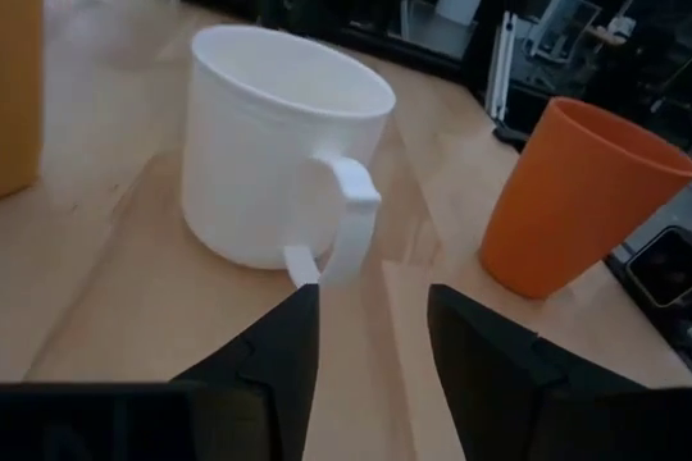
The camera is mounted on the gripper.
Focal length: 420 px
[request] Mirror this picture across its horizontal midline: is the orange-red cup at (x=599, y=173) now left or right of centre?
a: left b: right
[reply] b: right
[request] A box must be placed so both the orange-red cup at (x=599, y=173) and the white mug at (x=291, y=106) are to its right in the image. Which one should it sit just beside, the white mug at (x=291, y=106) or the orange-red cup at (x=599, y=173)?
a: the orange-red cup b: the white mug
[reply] b: the white mug
